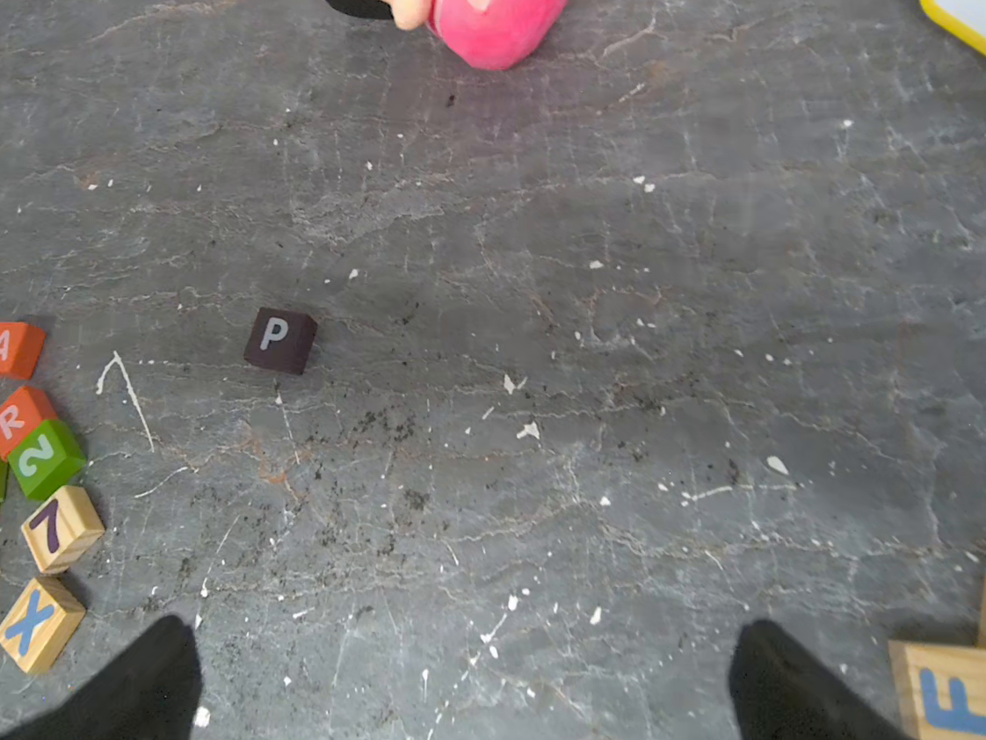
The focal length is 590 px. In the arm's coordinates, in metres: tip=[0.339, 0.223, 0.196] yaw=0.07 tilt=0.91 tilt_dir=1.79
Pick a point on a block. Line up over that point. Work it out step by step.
Block: at (8, 349)
Where the gripper would land: (556, 618)
Error right in the picture ≈ -0.319 m
Error up in the picture ≈ 0.134 m
Picture right, in the arm's axes = (cos(yaw), sin(yaw)) = (cos(0.07), sin(0.07)) = (0.998, 0.070)
Picture up, in the arm's axes = (-sin(yaw), cos(yaw)) = (-0.070, 0.998)
Move = error right × picture right + error up × picture up = -0.319 × (0.998, 0.070) + 0.134 × (-0.070, 0.998) = (-0.328, 0.111) m
New position = tip + move = (0.339, 0.223) + (-0.328, 0.111) = (0.011, 0.334) m
Length of the move = √((-0.328)² + 0.111²) = 0.346 m
Lined up already (within 0.02 m)? 0.346 ≥ 0.02, so no
